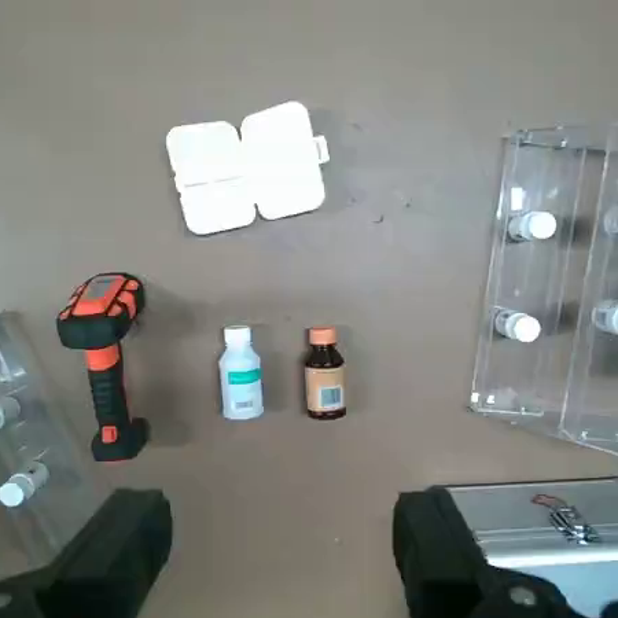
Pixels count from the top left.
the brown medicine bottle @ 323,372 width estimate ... 4.3 centimeters
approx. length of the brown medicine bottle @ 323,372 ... 10.0 centimeters
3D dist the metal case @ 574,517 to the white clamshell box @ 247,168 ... 50.0 centimeters
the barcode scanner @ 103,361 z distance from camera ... 51.4 centimeters
